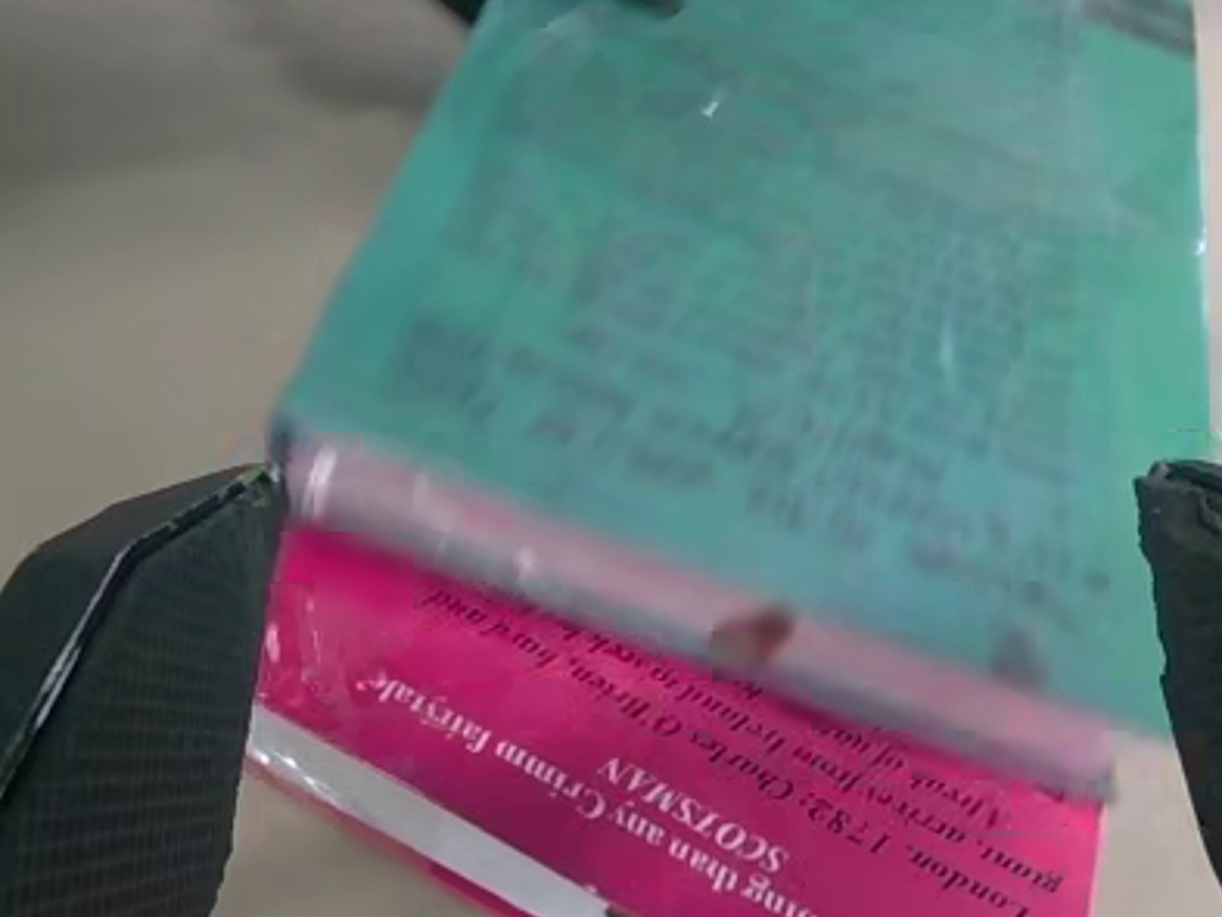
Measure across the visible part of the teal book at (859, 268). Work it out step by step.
Actual span ≈ 15.5 cm
Opposite edges: (448, 89), (1206, 419)
Span in pixels = √((1206 - 448)² + (419 - 89)²) = 827 px
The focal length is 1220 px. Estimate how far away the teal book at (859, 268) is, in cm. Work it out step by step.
Depth = focal length · actual span / span in pixels = 1220 · 15.5 / 827 = 22.9 cm
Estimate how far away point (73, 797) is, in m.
0.064
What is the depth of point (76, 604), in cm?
7.0
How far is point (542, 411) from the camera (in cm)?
19.6
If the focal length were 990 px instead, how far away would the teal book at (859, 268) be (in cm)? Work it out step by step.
Depth = focal length · actual span / span in pixels = 990 · 15.5 / 827 = 18.6 cm
